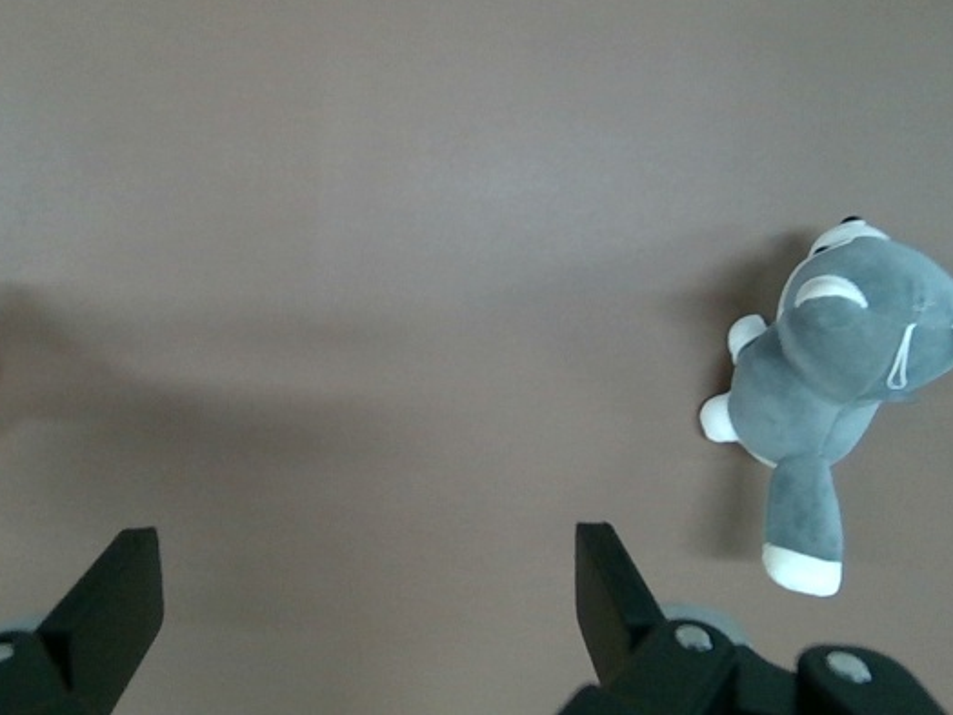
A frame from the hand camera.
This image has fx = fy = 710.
[request] My fingers vs the plush at 873,322: how far apart, left to right in centimetres?
[reply] Right 31.2 cm.
[request] Need depth of the plush at 873,322 from the camera. I need it in centimetres.
[reply] About 45.5 cm.
